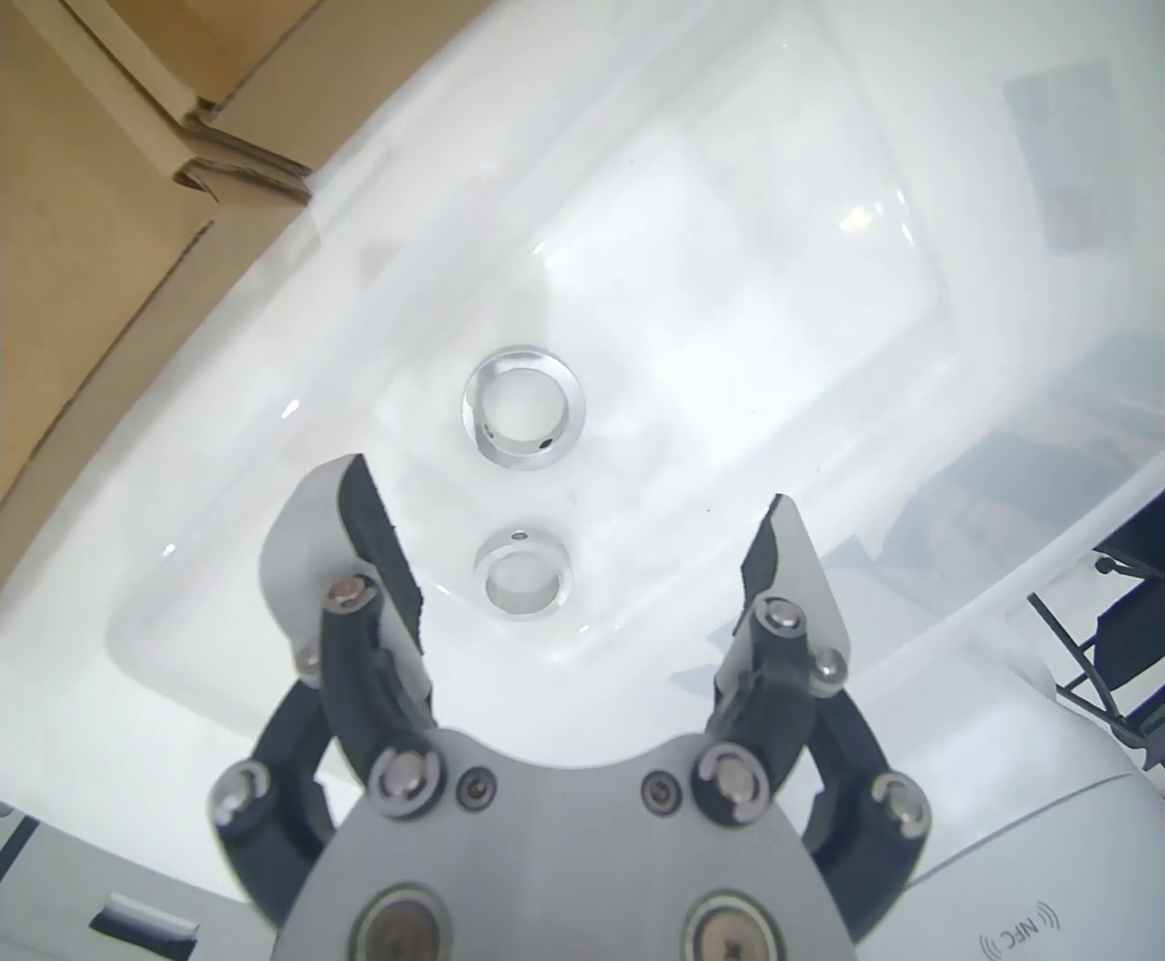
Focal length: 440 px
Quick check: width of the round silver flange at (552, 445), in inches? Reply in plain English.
2.0 inches wide.

